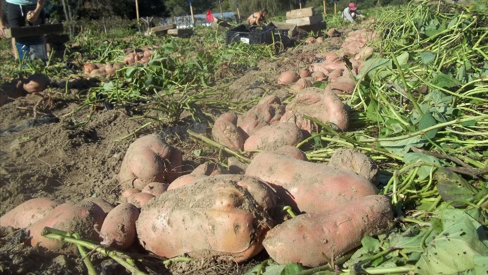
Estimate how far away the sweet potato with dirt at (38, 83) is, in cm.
466.4
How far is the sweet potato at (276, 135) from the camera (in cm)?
243.9
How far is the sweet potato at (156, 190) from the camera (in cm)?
216.6
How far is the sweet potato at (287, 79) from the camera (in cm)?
398.6
